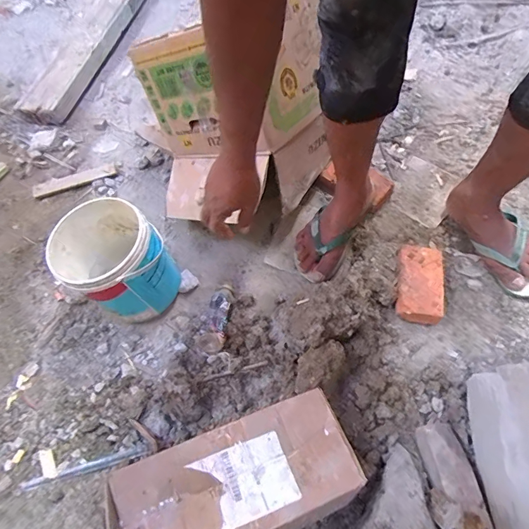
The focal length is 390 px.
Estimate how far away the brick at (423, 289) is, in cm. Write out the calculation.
Edge pixels: (424, 246), (420, 324)
Physical size ≈ 15.5 cm
Size in pixels = sqrt((424 - 420)^2 + (324 - 246)^2) = 78 px
Depth = focal length * physical size / size in pixels = 390 * 15.5 / 78 = 77.5 cm
